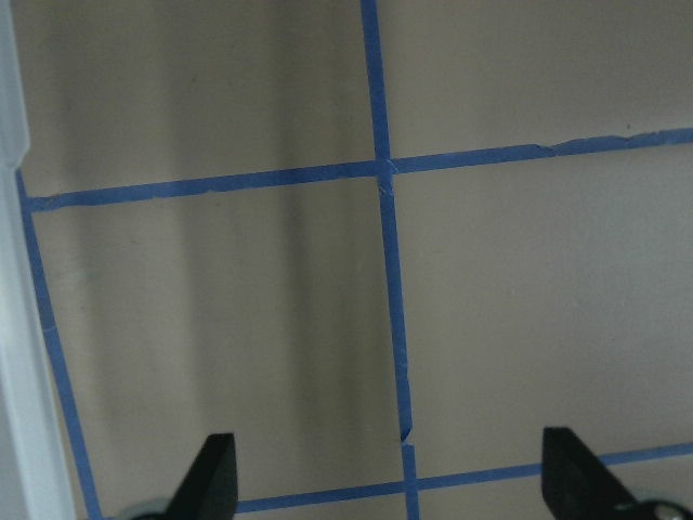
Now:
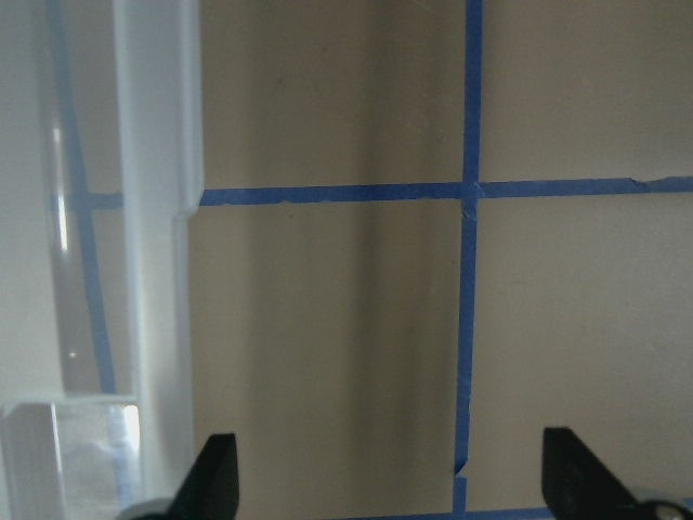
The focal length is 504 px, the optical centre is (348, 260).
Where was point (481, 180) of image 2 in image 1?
[393, 157]
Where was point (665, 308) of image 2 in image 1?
[585, 265]
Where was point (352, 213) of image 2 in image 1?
[275, 198]
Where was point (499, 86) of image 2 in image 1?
[399, 67]
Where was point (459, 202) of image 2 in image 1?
[375, 179]
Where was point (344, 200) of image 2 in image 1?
[266, 186]
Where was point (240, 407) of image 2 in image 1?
[189, 391]
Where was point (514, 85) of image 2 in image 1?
[414, 65]
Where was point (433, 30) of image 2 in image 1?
[332, 21]
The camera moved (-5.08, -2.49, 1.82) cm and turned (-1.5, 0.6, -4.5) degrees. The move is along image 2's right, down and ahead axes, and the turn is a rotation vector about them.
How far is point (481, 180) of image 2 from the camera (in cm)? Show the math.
Same point in image 1: (393, 157)
Lens distortion: small
Without the rotation = (393, 157) rotated by (1.5, -0.6, 4.5) degrees = (396, 147)
Parallax in x = 396 − 481 = -85 px
Pixels from centre = 396 − 348 = 48 px
Depth = (focal length × move right − pixels from centre × move ahead) ÷ parallax = (504 × (-5.08) − 48 × 1.82) ÷ (-85) = (-2560.32 − 87.36) ÷ (-85) = -2647.68 ÷ (-85) = 31.1 cm
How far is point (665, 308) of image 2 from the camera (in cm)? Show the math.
Same point in image 1: (585, 265)
Lens distortion: small
Without the rotation = (585, 265) rotated by (1.5, -0.6, 4.5) degrees = (578, 270)
Parallax in x = 578 − 665 = -87 px
Pixels from centre = 578 − 348 = 230 px
Depth = (focal length × move right − pixels from centre × move ahead) ÷ parallax = (504 × (-5.08) − 230 × 1.82) ÷ (-87) = (-2560.32 − 418.6) ÷ (-87) = -2978.92 ÷ (-87) = 34.2 cm
